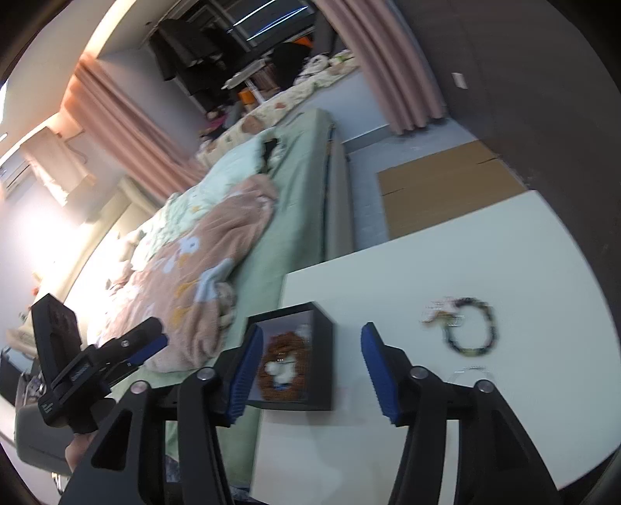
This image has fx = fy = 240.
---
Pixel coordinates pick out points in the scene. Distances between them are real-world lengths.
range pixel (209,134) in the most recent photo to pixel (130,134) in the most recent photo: 0.8 metres
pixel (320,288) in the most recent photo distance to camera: 0.4 metres
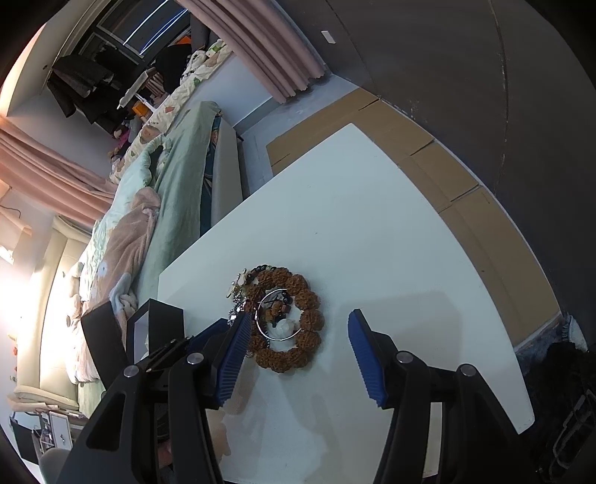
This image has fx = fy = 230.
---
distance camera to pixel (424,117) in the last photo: 0.6 metres
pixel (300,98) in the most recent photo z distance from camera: 1.4 metres
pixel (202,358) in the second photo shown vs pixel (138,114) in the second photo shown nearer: Pixel (202,358) in the second photo shown
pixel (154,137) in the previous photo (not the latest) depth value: 1.5 metres
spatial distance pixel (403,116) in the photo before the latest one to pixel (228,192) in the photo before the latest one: 1.2 metres
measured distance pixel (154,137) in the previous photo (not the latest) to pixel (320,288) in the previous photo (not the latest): 2.1 metres
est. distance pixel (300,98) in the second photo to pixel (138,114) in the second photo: 1.3 metres
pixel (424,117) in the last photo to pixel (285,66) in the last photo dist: 1.0 metres
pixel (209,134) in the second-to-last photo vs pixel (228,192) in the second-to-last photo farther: Pixel (209,134) in the second-to-last photo
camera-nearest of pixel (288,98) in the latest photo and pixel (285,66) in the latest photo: Pixel (285,66) in the latest photo
